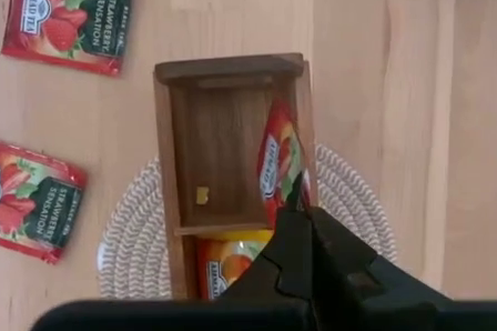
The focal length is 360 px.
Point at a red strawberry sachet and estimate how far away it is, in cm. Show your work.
Pixel: (17, 204)
Edge pixels: (3, 246), (33, 152)
Size in the image = √((33 - 3)² + (246 - 152)²) = 99 px
True size ≈ 6.5 cm
Distance from the camera = focal length · true size / size in the image = 360 · 6.5 / 99 = 23.6 cm
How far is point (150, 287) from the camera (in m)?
0.234
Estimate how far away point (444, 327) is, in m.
0.036
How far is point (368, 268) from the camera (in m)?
0.068
